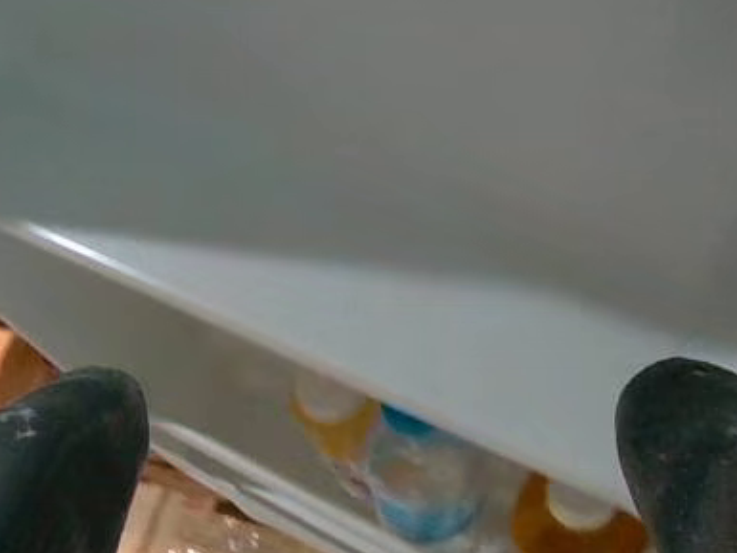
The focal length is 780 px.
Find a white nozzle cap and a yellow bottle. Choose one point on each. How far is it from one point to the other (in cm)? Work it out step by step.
White nozzle cap: at (584, 513), depth ≈ 36.9 cm
Yellow bottle: at (337, 418), depth ≈ 42.9 cm
Gap across the image ≈ 12.4 cm
Depth gap = 42.9 − 36.9 = 6.0 cm
Straight-line distance = √(gap across the image² + depth gap²) = √(12.4² + 6.0²) = 13.8 cm
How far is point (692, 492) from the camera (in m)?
0.081
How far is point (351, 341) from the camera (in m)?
0.263
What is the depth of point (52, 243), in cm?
30.0
